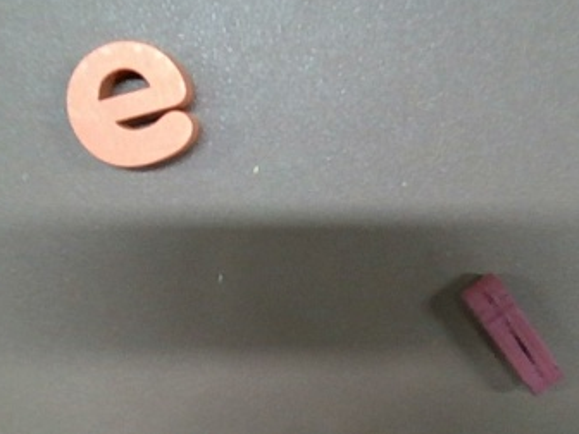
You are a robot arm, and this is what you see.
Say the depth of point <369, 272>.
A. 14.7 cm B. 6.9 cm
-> A
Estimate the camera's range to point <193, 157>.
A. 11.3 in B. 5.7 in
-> B
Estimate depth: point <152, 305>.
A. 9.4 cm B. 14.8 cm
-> B
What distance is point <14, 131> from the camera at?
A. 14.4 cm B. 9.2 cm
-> A
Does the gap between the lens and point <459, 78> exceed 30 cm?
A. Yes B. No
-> B
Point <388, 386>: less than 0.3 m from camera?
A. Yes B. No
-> A
